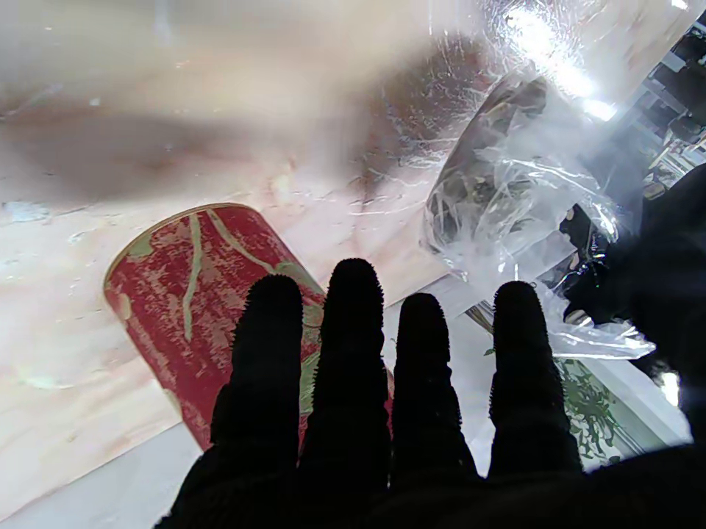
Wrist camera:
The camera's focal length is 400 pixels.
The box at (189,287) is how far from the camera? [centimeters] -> It's about 21.7 centimeters away.
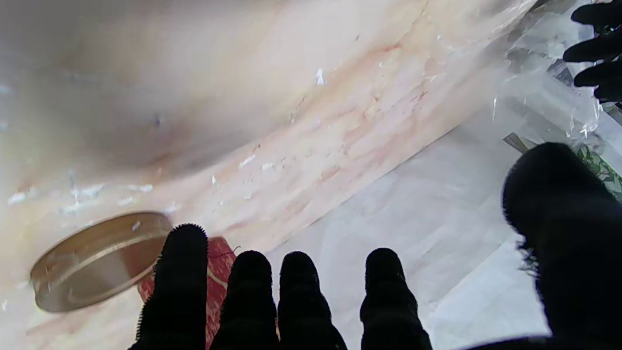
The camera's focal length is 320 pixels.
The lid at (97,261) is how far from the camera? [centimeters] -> It's about 18.0 centimeters away.
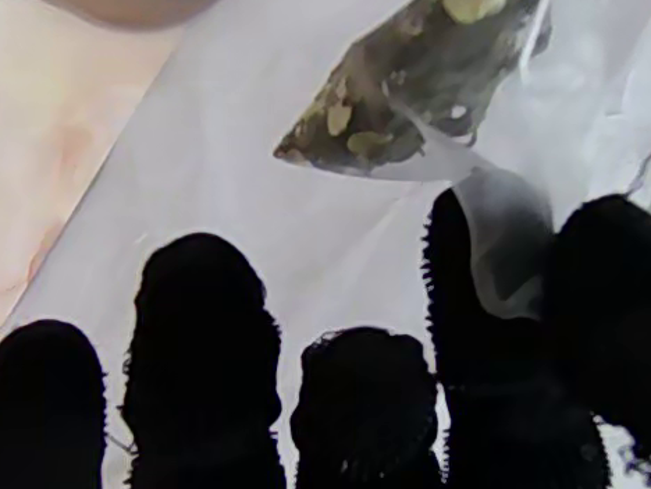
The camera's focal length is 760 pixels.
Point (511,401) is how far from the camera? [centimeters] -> It's about 9.8 centimeters away.
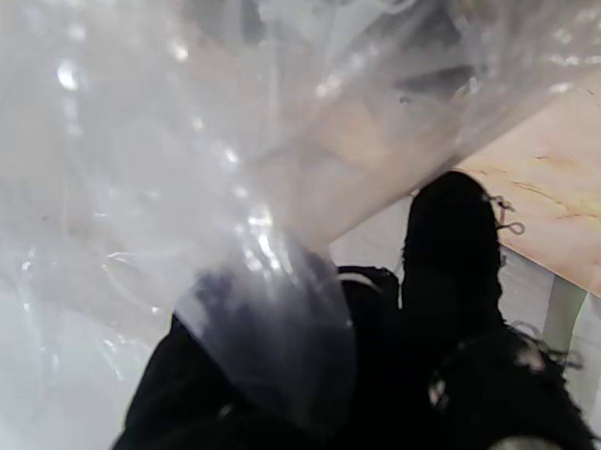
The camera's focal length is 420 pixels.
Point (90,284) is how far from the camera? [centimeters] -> It's about 40.1 centimeters away.
